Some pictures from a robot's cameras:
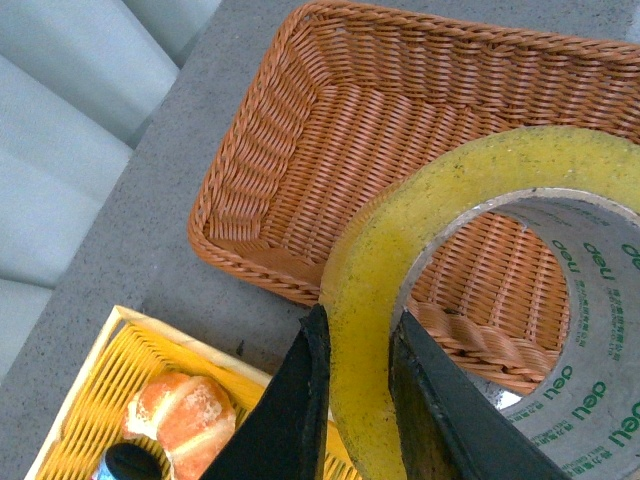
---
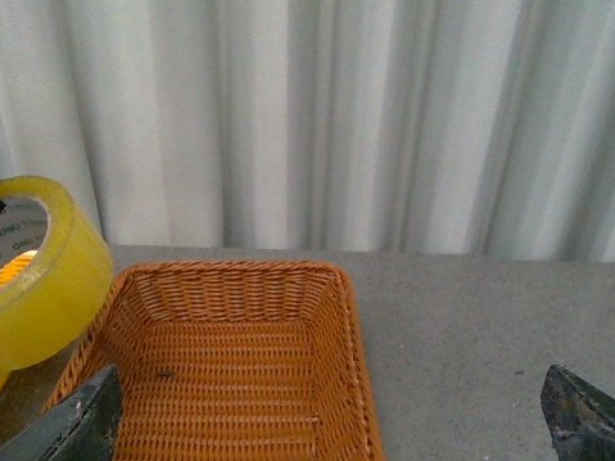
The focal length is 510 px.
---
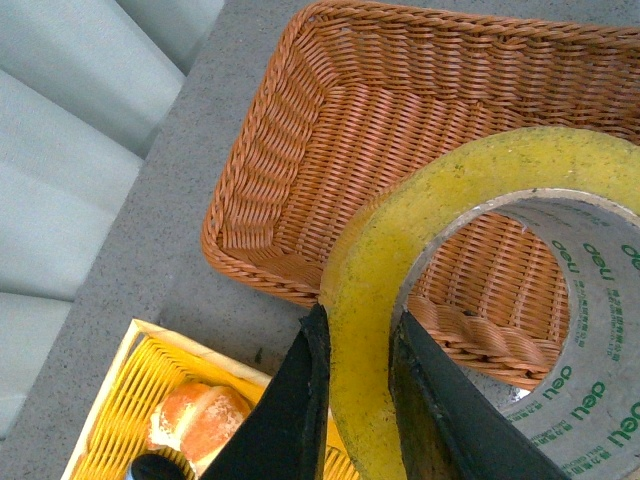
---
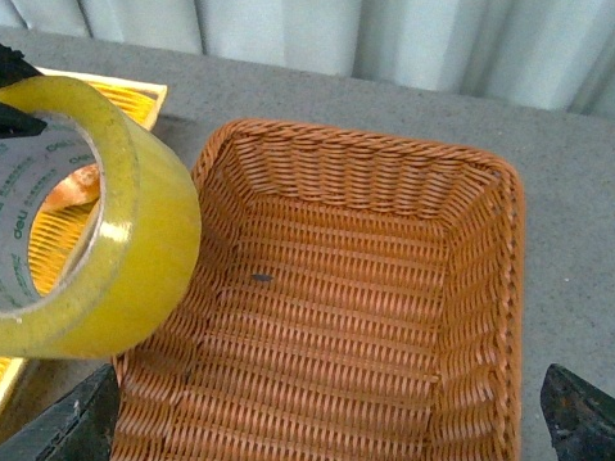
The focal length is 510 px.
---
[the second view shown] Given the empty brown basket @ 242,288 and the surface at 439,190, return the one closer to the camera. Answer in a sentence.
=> It looks like the empty brown basket @ 242,288 is nearer.
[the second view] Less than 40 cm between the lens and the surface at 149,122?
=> No
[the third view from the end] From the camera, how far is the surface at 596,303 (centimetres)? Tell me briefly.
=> Looks like 62.8 cm.
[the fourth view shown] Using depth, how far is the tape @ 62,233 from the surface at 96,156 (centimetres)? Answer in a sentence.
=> The distance is about 28.0 cm.
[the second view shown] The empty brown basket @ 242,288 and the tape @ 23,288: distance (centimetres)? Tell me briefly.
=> Looks like 30.4 cm.
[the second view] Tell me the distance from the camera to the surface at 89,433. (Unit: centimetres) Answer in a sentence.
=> That's 8.2 cm.
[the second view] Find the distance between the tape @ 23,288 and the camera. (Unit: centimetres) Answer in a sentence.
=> I'd estimate 25.0 cm.
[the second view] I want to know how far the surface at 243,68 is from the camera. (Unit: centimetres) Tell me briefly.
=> About 62.7 cm from the camera.
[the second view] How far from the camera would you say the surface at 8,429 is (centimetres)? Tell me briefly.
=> Around 41.3 cm.
